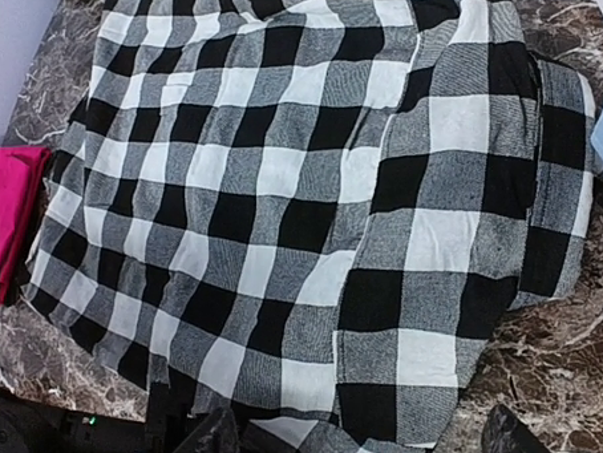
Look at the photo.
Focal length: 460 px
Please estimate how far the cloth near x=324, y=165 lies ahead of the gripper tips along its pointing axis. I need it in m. Something like 0.260 m.
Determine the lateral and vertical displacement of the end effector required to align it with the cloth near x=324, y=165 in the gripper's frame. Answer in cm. Move 2.7 cm left and 3.8 cm down.
